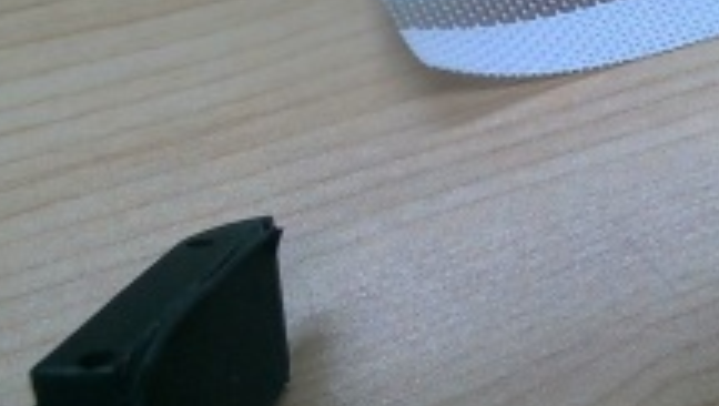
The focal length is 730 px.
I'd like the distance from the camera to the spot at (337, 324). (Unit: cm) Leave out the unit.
10.8
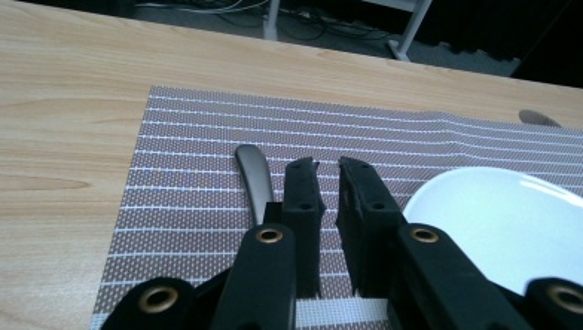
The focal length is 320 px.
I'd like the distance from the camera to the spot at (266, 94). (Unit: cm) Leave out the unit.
24.8
